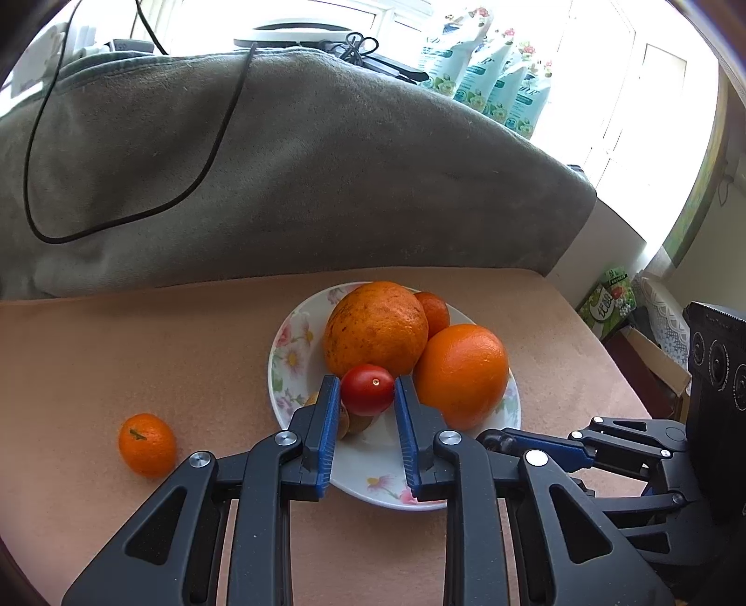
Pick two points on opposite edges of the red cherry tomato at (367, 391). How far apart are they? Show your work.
Actual span ≈ 2.3 cm
Edge pixels: (367, 364), (367, 416)
Apparent span = 416 − 364 = 52 px
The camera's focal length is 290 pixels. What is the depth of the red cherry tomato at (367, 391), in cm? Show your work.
Distance from the camera = focal length × actual span ÷ apparent span = 290 × 2.3 ÷ 52 = 12.8 cm
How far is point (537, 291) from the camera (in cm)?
37.5
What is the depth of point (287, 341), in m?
0.18
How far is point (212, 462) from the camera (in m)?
0.06
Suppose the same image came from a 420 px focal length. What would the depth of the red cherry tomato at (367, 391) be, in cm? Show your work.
Distance from the camera = focal length × actual span ÷ apparent span = 420 × 2.3 ÷ 52 = 18.6 cm
